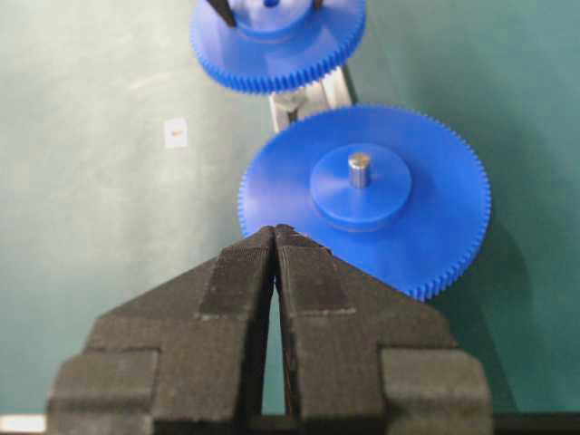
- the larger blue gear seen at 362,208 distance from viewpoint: 33.1 centimeters
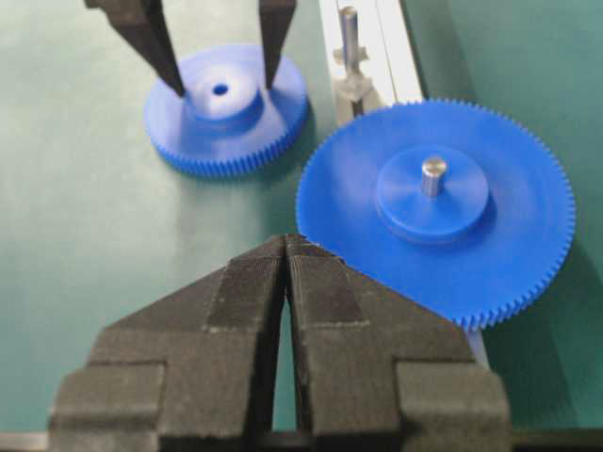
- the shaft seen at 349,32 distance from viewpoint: 38.4 centimeters
